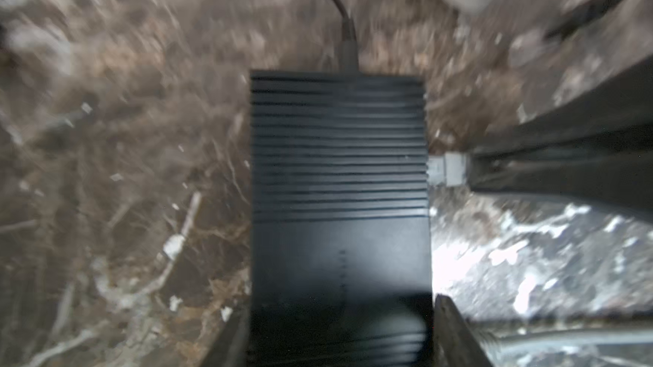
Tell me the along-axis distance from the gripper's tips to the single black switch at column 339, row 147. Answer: 0.9 inches
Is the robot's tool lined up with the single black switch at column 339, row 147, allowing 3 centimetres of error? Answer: no
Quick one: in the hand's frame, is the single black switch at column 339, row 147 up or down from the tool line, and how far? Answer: up: 2.1 inches
